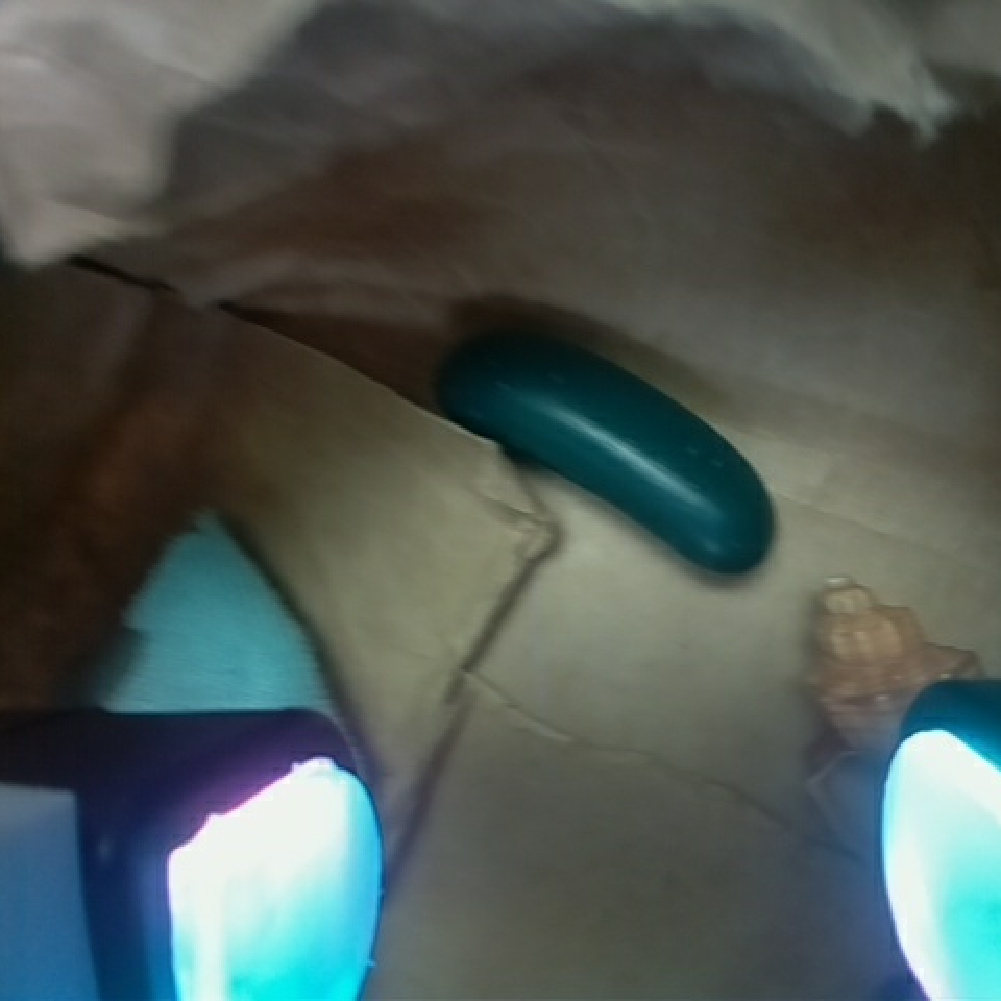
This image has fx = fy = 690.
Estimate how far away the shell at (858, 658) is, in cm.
11.7
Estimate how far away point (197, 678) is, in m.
0.124
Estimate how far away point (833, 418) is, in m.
0.133
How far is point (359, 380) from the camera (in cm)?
14.8
